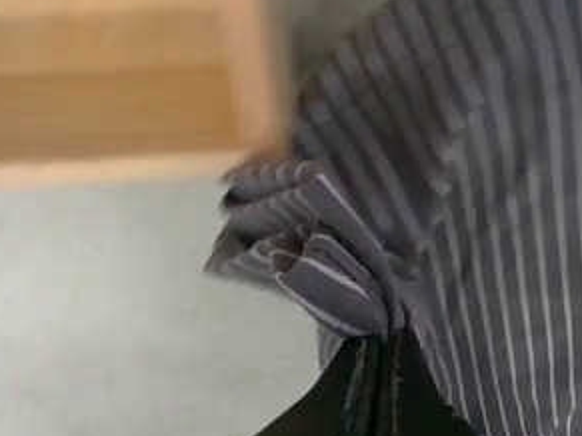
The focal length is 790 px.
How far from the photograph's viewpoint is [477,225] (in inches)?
8.16

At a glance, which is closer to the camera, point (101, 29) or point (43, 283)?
point (101, 29)

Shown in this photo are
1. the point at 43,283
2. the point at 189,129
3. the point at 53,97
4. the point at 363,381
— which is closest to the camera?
the point at 363,381

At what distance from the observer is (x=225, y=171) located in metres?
0.170

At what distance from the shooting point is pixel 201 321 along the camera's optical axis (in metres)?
0.263

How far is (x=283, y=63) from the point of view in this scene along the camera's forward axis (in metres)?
0.180

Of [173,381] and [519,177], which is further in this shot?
[173,381]

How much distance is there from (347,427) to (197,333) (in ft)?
0.585

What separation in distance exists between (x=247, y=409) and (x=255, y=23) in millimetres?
172

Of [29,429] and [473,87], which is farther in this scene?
[29,429]

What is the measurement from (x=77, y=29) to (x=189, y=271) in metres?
0.081

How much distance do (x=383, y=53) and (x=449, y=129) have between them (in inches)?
0.97

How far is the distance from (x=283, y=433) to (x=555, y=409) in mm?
182

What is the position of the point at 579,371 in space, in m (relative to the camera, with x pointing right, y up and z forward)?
(0.091, -0.049, 0.238)

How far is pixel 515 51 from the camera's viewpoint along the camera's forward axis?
0.615ft

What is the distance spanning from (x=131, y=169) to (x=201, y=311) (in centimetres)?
9.7

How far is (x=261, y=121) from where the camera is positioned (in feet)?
0.533

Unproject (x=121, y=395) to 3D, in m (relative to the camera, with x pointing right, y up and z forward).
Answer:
(-0.059, -0.062, 0.287)

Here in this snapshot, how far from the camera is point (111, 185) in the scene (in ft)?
0.773

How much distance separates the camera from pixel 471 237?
208 mm

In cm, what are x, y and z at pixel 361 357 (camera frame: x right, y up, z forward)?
(1.1, -2.2, 12.1)

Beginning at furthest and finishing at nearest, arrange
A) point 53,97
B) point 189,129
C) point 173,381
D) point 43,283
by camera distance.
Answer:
1. point 173,381
2. point 43,283
3. point 53,97
4. point 189,129

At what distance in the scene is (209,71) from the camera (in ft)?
0.663
